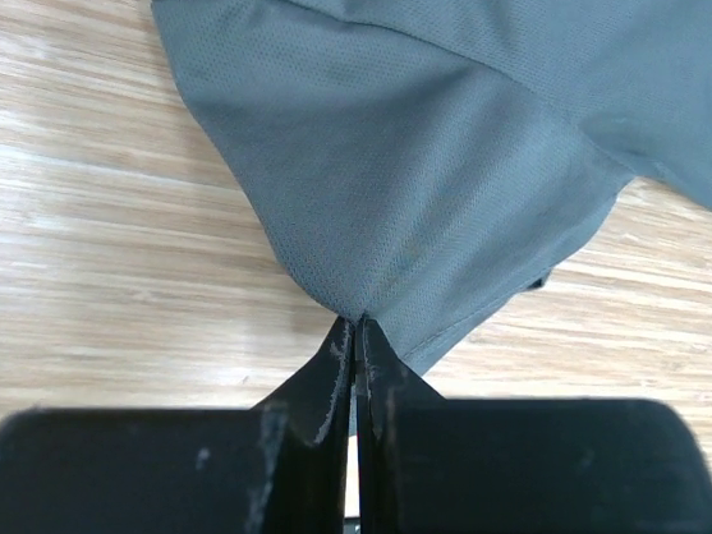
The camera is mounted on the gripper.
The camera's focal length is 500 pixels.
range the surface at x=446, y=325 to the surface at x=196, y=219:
4.1 inches
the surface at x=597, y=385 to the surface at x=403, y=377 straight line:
7.4 inches
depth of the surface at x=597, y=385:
9.7 inches
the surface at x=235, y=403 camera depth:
7.6 inches
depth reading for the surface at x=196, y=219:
6.7 inches
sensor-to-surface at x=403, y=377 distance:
3.9 inches
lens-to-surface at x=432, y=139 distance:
7.0 inches
